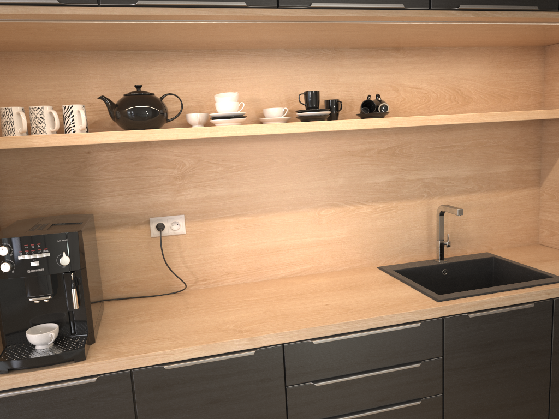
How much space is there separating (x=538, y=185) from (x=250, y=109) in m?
1.59

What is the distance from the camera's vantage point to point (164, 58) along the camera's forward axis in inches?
78.1

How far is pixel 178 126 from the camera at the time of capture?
2.03m

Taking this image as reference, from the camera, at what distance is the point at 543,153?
8.27 feet

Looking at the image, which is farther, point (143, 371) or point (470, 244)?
point (470, 244)

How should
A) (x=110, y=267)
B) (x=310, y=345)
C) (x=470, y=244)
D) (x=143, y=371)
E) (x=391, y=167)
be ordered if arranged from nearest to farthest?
1. (x=143, y=371)
2. (x=310, y=345)
3. (x=110, y=267)
4. (x=391, y=167)
5. (x=470, y=244)

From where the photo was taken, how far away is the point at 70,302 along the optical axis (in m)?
1.59

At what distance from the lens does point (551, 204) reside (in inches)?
98.5

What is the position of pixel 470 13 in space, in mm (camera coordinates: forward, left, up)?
(1664, -656, 674)

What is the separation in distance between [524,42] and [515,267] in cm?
106

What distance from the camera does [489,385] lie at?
6.26 ft

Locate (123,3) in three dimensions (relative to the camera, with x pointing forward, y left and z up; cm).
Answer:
(138, 44, 59)

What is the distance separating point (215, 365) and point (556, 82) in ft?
6.93

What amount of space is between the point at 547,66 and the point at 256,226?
5.52 feet

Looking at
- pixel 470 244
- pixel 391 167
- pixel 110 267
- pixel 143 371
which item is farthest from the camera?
pixel 470 244

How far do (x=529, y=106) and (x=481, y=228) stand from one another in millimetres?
668

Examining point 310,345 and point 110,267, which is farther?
point 110,267

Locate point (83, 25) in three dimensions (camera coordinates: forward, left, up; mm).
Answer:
(1489, 602, 565)

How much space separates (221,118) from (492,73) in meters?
1.42

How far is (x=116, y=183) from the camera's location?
2.00 meters

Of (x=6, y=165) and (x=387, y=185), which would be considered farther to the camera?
(x=387, y=185)

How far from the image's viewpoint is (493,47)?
2372 mm

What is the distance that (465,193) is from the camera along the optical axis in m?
2.45
